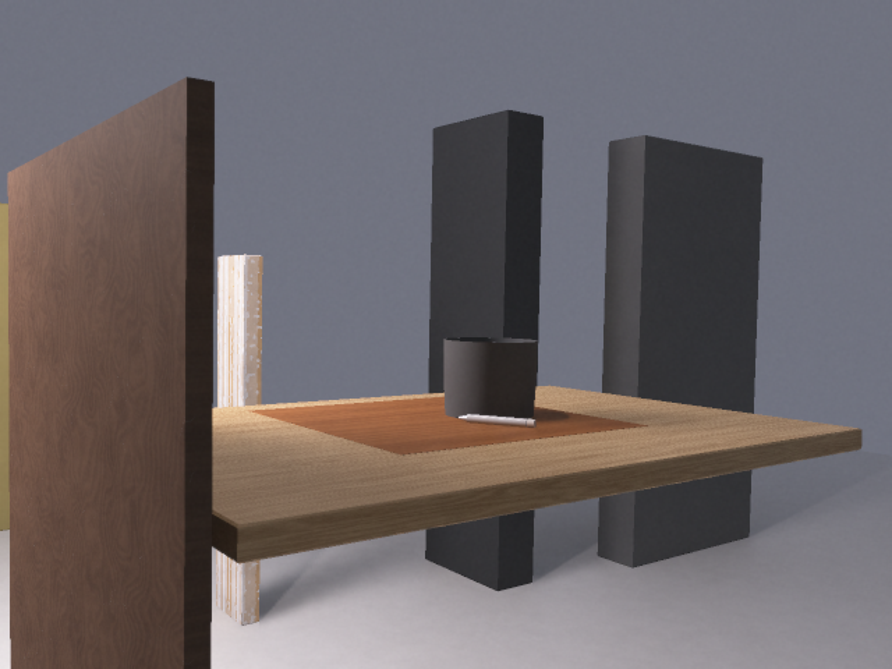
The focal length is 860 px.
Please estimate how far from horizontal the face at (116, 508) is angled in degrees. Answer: 90
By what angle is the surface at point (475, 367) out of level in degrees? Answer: 89
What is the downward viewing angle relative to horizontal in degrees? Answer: 3
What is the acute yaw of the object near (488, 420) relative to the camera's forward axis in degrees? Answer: 66
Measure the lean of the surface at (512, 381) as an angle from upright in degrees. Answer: 2
